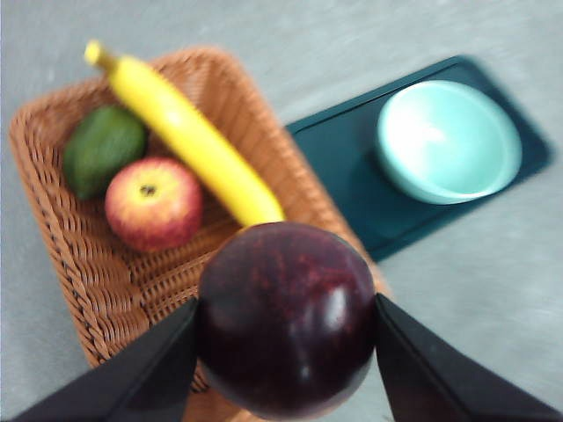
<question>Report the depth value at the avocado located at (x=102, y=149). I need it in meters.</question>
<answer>approximately 0.310 m</answer>
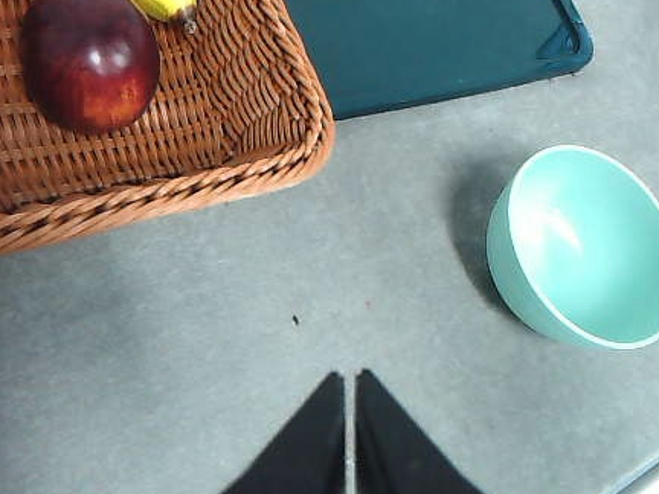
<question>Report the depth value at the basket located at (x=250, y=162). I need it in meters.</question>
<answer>approximately 0.312 m</answer>
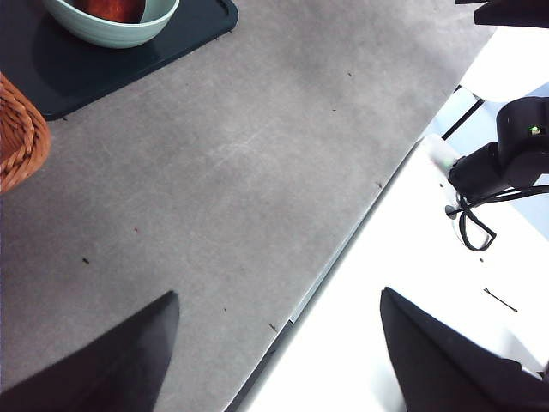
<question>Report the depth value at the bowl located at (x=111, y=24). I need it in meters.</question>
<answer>approximately 0.312 m</answer>
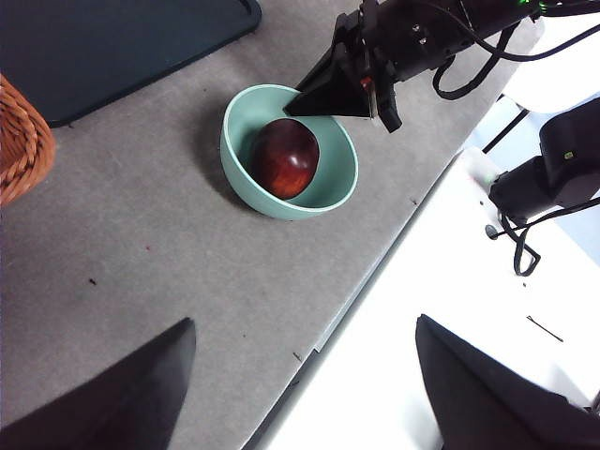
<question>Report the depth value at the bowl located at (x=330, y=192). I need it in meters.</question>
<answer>approximately 0.371 m</answer>
